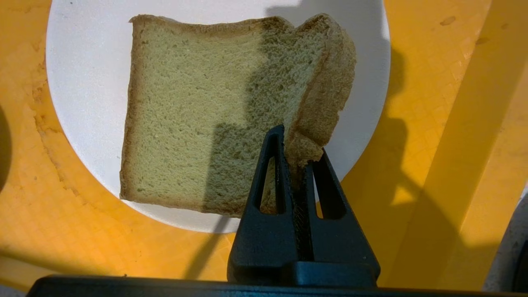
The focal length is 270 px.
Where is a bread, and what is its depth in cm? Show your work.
Pixel: (229, 79)
Opposite edges: (230, 215), (244, 20)
Size in the image = sqrt((244 - 230)^2 + (215 - 20)^2) = 196 px
True size: about 9.9 cm
Distance from the camera = focal length * true size / size in the image = 270 * 9.9 / 196 = 13.6 cm
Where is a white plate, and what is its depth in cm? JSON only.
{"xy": [88, 45], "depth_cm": 15.5}
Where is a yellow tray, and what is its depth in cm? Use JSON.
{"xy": [433, 182], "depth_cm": 16.8}
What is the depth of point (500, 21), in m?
0.152
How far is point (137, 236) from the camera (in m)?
0.185
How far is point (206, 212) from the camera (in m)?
0.145
